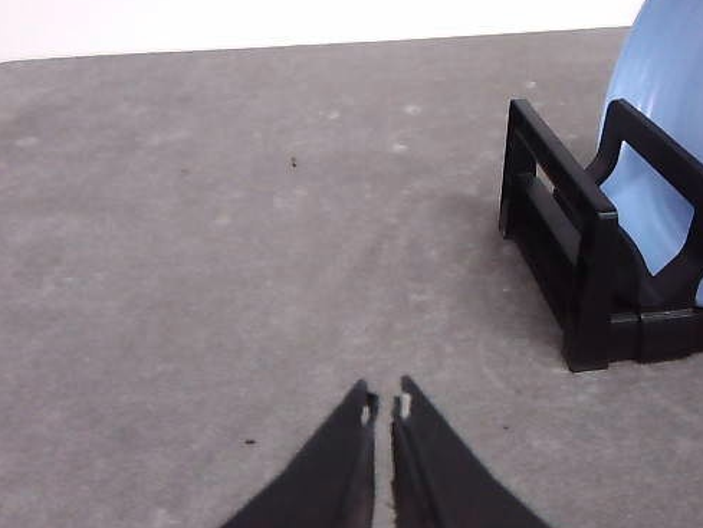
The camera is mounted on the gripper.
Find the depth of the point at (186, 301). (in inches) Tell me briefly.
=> The point at (186, 301) is at a depth of 13.4 inches.
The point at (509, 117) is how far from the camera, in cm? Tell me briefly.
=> From the lens, the point at (509, 117) is about 34.4 centimeters away.
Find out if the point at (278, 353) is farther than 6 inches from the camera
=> Yes.
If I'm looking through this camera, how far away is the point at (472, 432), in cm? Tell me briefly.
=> The distance between the lens and the point at (472, 432) is 25.9 centimeters.
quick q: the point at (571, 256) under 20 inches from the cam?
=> Yes.
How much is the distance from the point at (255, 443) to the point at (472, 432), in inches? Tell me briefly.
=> The distance separating the point at (255, 443) and the point at (472, 432) is roughly 3.4 inches.
